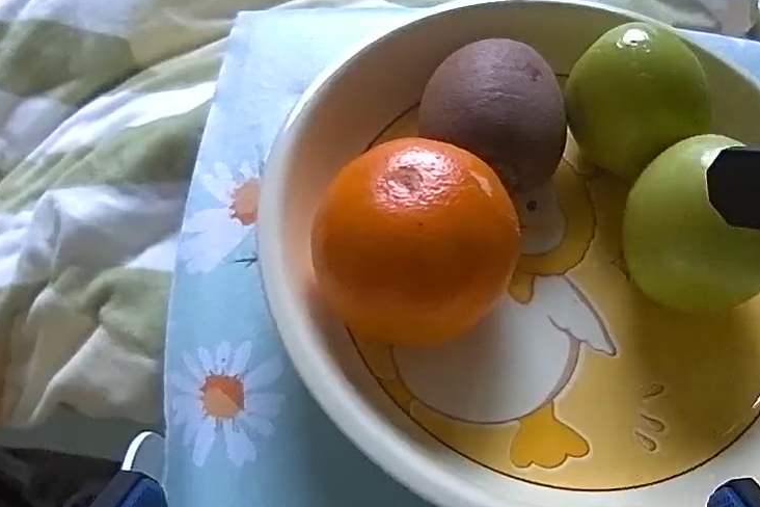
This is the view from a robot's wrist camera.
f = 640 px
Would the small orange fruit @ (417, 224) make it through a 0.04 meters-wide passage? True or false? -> False.
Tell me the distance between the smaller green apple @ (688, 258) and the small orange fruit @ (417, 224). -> 0.077 meters.
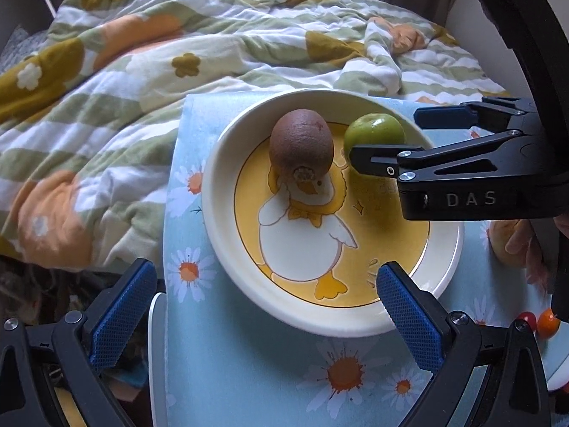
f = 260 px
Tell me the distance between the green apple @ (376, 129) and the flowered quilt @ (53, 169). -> 0.577 meters.
